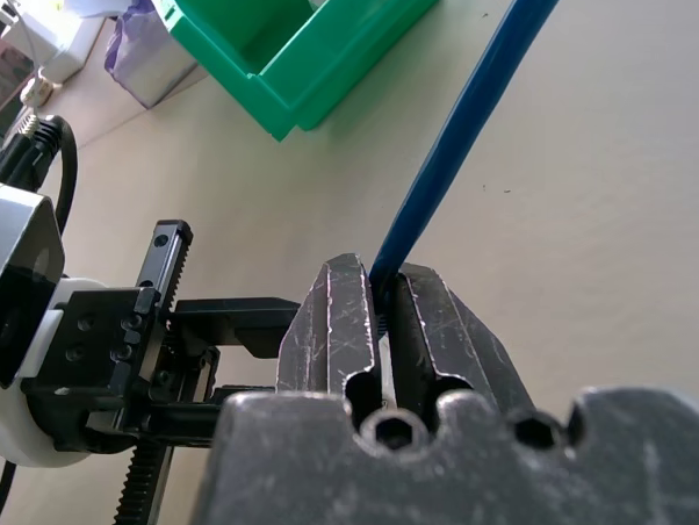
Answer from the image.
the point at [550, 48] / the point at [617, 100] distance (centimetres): 4.1
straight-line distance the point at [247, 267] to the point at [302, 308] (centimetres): 16.4
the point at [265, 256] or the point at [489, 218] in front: point at [489, 218]
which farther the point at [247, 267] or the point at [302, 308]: point at [247, 267]
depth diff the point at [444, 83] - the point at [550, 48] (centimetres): 2.9
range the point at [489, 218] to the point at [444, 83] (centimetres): 8.0
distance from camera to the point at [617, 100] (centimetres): 15.8
